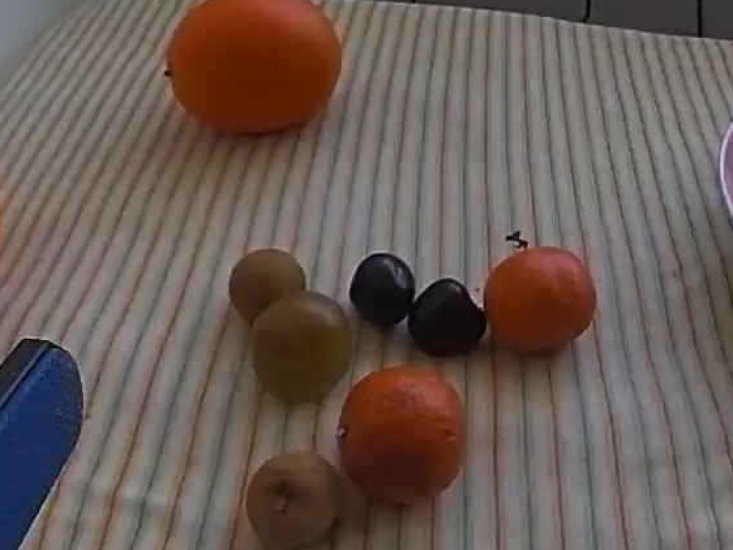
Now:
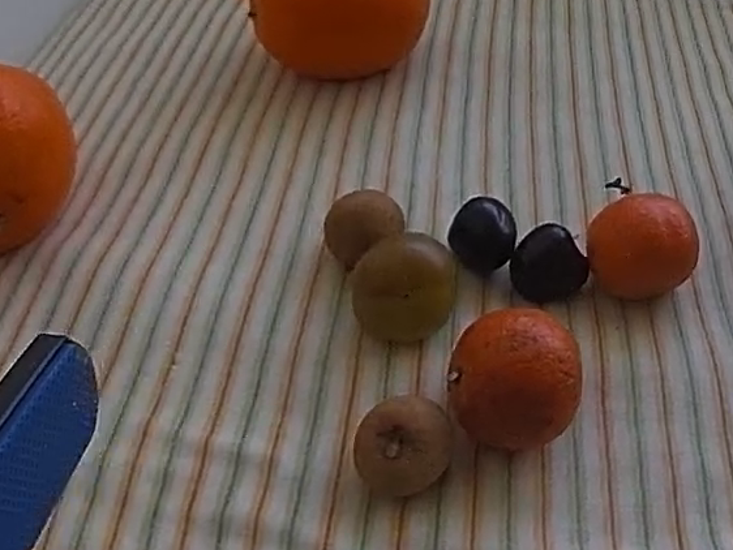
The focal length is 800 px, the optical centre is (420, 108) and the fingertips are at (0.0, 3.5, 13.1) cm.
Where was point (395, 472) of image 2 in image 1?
[286, 525]
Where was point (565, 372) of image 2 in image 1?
[445, 430]
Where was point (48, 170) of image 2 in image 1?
out of view
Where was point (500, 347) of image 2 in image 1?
[381, 406]
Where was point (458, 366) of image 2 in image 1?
[345, 424]
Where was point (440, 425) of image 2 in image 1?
[326, 481]
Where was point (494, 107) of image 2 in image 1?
[405, 158]
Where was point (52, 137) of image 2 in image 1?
out of view
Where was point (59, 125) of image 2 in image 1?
out of view
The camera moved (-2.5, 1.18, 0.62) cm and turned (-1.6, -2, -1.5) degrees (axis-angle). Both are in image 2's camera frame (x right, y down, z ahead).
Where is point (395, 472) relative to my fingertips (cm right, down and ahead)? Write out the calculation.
Same point in image 1: (286, 525)
Lens distortion: too large to triangulate
Estimated depth ≈ 17.9 cm
Right of the camera ≈ -0.6 cm
Down from the camera ≈ 8.8 cm
From the fingertips = (right, down, depth) - fingertips = (-0.6, 8.8, 17.9) - (0.0, 3.5, 13.1) = (-0.6, 5.3, 4.8) cm
Between the fingers? no
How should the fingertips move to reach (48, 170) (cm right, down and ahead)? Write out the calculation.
Same point in image 1: out of view, so can't triangulate
Estimated depth ≈ 23.8 cm
Right of the camera ≈ -12.0 cm
Down from the camera ≈ 2.0 cm
From the fingertips = (right, down, depth) - fingertips = (-12.0, 2.0, 23.8) - (0.0, 3.5, 13.1) = (-12.0, -1.5, 10.7) cm
Between the fingers? no
